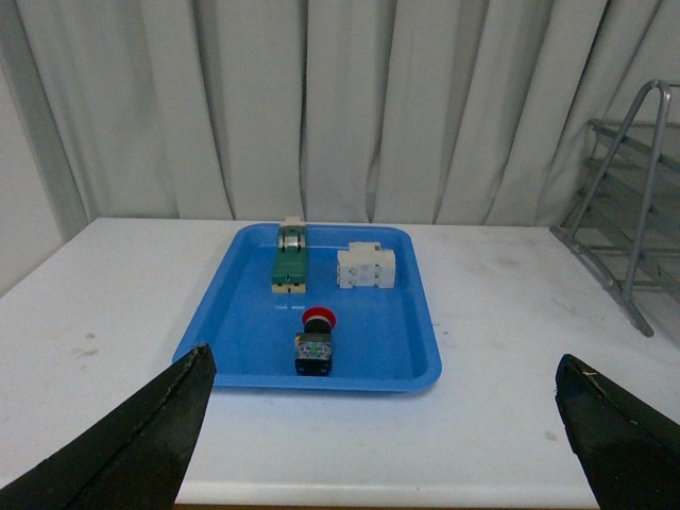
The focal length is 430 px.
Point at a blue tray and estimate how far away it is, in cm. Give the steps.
Pixel: (386, 351)
Endpoints: (200, 303), (428, 310)
Span in pixels = √((428 − 200)² + (310 − 303)²) = 228 px
Actual span ≈ 26.1 cm
Distance = focal length × actual span / span in pixels = 430 × 26.1 / 228 = 49.2 cm
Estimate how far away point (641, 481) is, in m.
0.074
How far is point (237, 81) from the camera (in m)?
0.591
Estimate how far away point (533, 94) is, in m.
0.600
